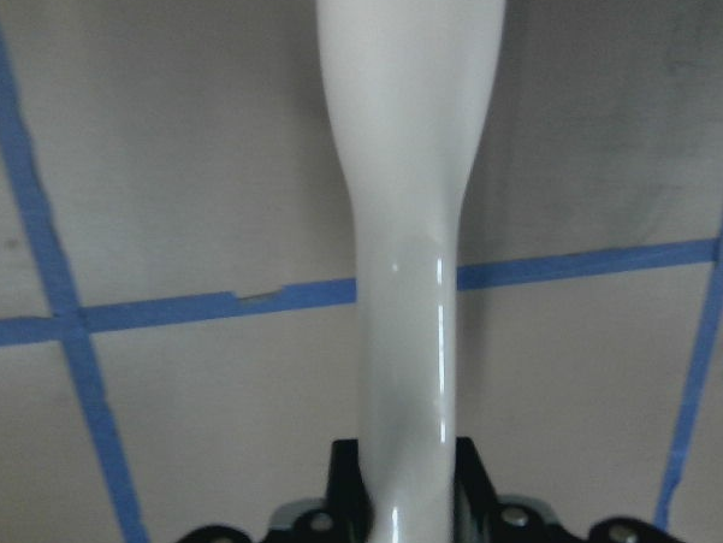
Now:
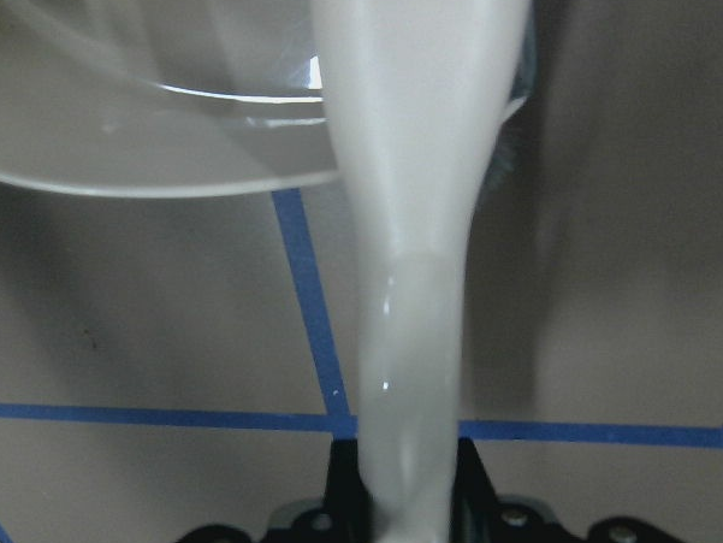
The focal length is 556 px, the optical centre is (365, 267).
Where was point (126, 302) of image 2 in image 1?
out of view
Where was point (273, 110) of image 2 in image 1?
out of view
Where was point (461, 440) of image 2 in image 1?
on the gripper
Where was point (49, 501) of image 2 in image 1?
out of view
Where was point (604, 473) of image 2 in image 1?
out of view
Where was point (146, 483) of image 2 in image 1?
out of view
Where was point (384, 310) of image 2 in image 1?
moved
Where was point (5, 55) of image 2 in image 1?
out of view
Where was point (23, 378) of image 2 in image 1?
out of view
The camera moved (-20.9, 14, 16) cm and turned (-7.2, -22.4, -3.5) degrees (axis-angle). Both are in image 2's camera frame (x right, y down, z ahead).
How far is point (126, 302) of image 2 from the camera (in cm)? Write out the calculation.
Match in image 1: out of view, so can't triangulate
Depth by eye ~ 21.4 cm
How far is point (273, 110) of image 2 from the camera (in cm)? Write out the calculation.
Match in image 1: out of view, so can't triangulate
Depth by eye ~ 15.3 cm
